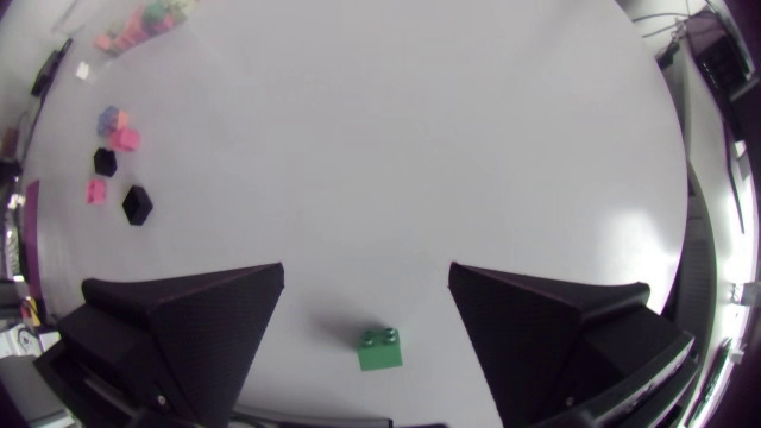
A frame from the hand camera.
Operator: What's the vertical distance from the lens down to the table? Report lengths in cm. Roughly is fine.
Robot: 22
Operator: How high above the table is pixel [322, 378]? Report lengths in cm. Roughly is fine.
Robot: 0
